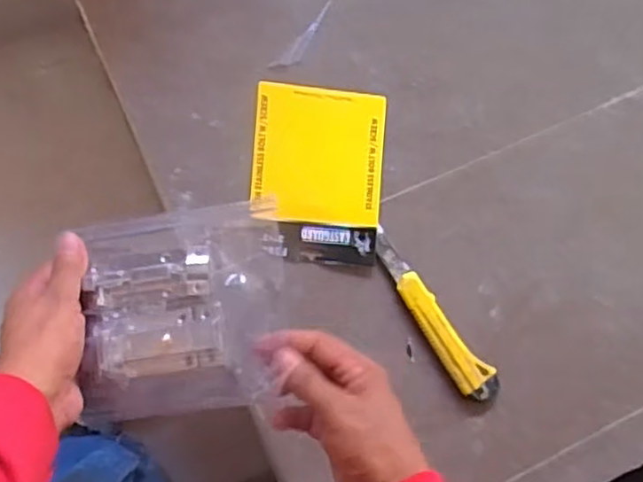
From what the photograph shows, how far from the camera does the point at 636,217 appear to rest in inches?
29.54

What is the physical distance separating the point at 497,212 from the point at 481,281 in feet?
0.24

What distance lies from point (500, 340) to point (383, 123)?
0.24 m

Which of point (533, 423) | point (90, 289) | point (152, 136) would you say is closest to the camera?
point (90, 289)

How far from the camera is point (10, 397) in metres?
0.40

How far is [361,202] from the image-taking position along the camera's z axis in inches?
25.92

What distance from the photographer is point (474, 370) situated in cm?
67.0

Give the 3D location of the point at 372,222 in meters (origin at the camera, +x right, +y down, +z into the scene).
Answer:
(0.048, -0.017, 0.659)

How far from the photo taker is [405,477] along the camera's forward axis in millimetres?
419

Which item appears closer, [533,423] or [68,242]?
[68,242]

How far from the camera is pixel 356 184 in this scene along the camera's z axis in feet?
2.16

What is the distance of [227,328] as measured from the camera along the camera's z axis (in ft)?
1.56

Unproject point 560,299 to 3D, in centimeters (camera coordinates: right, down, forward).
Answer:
(24.6, 6.0, 71.2)

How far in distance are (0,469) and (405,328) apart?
395mm

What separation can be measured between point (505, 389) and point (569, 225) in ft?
0.60

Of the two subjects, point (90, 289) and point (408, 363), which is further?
point (408, 363)

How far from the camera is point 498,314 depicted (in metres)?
0.69

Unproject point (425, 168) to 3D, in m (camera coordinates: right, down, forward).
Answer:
(0.103, -0.072, 0.687)

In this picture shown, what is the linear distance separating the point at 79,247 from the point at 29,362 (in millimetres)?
103

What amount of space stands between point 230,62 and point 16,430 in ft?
1.29

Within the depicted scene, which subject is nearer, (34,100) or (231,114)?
(231,114)

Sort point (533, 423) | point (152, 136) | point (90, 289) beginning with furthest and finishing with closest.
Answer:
point (533, 423) → point (152, 136) → point (90, 289)

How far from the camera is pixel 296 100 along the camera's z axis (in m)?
0.66
